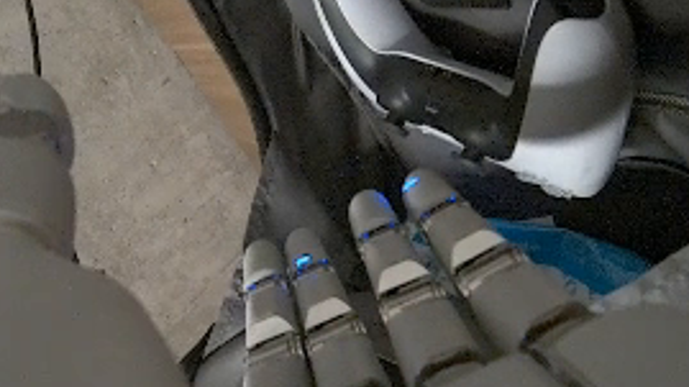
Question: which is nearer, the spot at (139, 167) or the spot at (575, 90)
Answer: The spot at (575, 90).

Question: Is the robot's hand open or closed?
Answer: The robot's hand is open, with its fingers extended.

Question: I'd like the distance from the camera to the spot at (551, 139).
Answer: Around 21.8 centimetres.

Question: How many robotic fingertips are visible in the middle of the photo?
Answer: Four robotic fingertips are visible in the middle of the photo.

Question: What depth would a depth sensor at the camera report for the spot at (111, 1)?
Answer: Around 86.2 centimetres.

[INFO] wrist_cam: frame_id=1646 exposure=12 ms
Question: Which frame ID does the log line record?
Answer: The log line records frame ID 1646.

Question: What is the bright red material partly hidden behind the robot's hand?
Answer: It is blue, not red.

